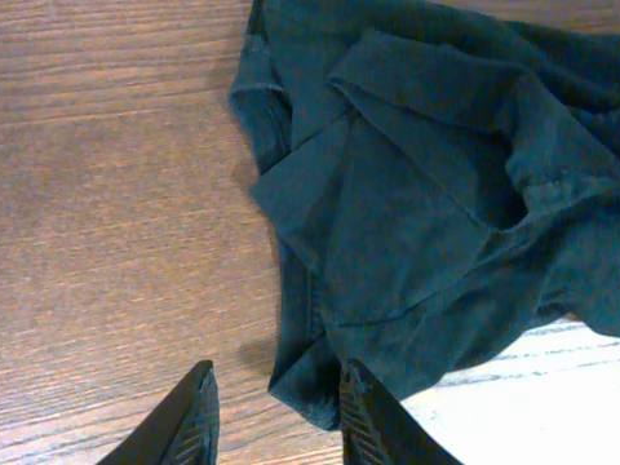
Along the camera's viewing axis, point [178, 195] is 20.1 centimetres out.
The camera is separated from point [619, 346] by 23.6 centimetres.
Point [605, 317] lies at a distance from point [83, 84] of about 28.2 centimetres.
